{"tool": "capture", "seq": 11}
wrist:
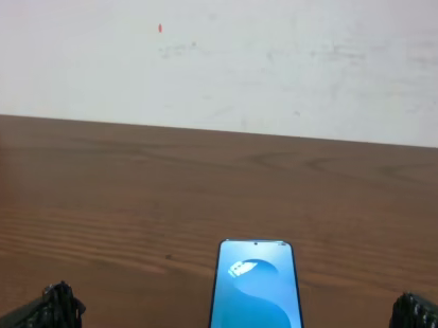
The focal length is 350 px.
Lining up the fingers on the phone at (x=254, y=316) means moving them 16 mm to the right and 141 mm down.
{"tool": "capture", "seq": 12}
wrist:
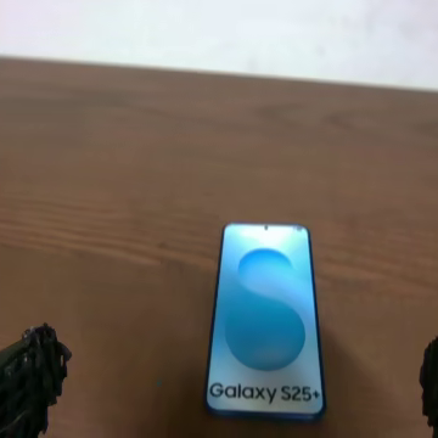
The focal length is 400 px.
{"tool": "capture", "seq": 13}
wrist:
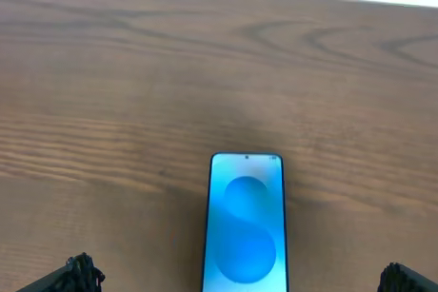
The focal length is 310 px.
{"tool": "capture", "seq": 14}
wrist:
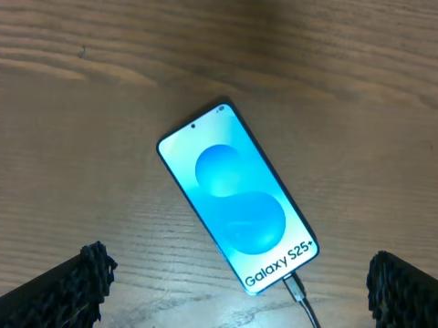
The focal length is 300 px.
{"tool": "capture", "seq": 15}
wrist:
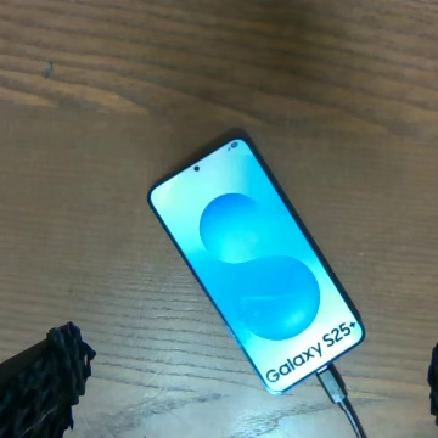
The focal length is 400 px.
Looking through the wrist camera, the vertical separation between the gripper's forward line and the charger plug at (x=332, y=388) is 143 mm down.
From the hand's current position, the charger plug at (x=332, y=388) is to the right.
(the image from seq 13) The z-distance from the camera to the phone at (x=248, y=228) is 285 mm.
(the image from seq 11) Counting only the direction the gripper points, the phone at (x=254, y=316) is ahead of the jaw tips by 133 mm.
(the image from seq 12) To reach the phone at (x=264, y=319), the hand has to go right.
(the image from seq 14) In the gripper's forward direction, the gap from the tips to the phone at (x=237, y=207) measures 139 mm.
